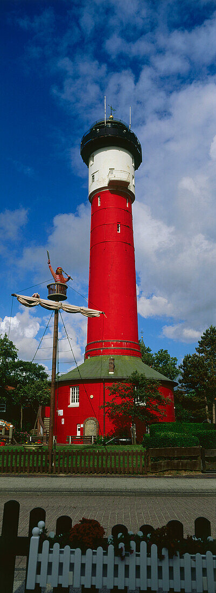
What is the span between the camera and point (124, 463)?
52.9ft

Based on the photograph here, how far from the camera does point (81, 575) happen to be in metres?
3.37

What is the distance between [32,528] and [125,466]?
14222 millimetres

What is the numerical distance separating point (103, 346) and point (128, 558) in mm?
34565

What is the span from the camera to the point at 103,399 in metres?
34.5

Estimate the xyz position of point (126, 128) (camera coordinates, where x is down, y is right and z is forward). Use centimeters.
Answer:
(-1803, 197, 4362)

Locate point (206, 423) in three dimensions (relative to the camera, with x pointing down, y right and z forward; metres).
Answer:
(10.72, 8.25, 34.16)

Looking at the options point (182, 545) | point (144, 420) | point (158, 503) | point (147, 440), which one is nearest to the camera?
point (182, 545)

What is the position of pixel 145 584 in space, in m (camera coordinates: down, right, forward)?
(2.31, 0.30, 3.26)

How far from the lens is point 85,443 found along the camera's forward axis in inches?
1273

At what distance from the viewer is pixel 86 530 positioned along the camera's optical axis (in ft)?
11.5

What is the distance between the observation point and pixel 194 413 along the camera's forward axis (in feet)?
174

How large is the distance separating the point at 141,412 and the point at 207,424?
595 centimetres

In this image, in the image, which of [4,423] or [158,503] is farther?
[4,423]

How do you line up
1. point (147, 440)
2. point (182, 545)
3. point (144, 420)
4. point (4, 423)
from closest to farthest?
point (182, 545) → point (147, 440) → point (144, 420) → point (4, 423)

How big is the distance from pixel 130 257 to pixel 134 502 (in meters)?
30.5

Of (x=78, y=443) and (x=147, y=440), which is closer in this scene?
(x=147, y=440)

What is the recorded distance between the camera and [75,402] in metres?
36.7

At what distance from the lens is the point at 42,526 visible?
351cm

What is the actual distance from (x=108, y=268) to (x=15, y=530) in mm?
35794

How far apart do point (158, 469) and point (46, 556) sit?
14.0 m

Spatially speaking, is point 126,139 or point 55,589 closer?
point 55,589

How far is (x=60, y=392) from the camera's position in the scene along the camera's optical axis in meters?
38.2
